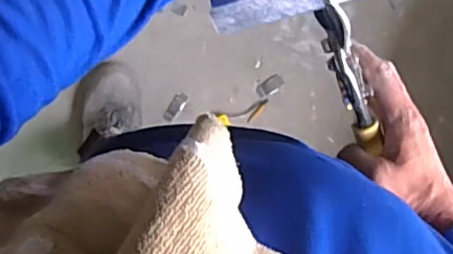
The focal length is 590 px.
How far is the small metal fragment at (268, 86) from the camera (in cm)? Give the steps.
Edge pixels: (257, 96), (281, 77)
Real size ≈ 7.3 cm
Apparent size = √((281 - 257)² + (96 - 77)²) = 31 px
Distance = focal length × real size / apparent size = 590 × 7.3 / 31 = 138.9 cm
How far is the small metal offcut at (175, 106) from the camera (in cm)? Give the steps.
Edge pixels: (184, 93), (166, 122)
Real size ≈ 7.8 cm
Apparent size = √((184 - 166)² + (122 - 93)²) = 34 px
Distance = focal length × real size / apparent size = 590 × 7.8 / 34 = 135.4 cm
